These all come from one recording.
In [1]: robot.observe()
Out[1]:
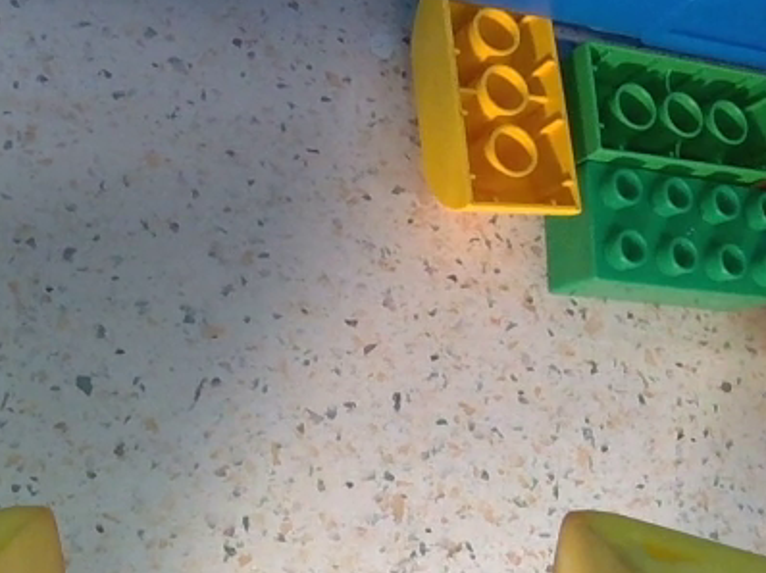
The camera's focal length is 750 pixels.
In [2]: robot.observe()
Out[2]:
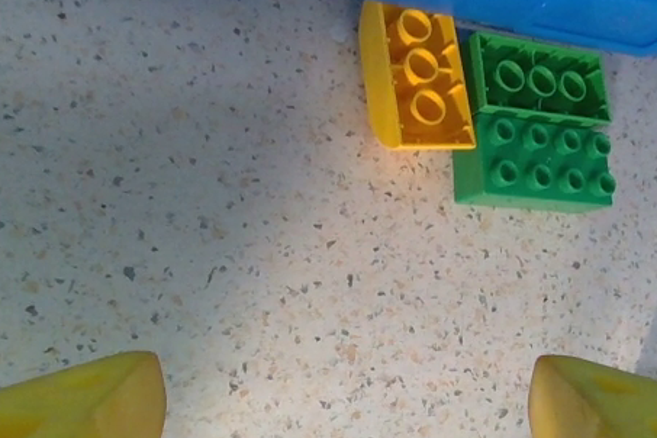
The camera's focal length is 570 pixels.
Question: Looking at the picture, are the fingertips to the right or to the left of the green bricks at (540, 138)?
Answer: Left

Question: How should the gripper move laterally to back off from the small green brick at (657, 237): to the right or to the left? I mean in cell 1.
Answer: Left

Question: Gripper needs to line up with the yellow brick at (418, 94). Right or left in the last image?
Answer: Right

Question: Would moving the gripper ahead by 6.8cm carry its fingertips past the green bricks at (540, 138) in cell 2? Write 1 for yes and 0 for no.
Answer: 0

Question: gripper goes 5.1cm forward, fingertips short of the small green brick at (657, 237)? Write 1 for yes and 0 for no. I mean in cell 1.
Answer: 1

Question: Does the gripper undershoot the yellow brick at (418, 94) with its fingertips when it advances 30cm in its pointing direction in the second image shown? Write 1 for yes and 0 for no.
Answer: 0

